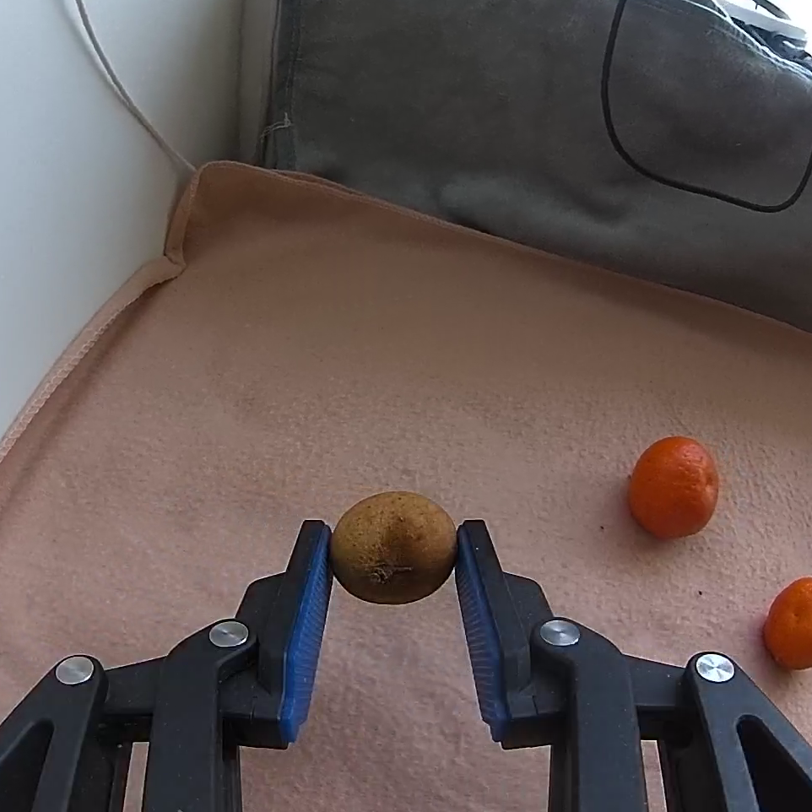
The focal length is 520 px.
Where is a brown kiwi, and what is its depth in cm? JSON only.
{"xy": [393, 546], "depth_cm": 10.6}
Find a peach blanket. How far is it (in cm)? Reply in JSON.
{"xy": [321, 365], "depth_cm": 22.8}
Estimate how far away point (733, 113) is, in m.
0.22
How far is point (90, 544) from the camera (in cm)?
15.0
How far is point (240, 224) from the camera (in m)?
0.28
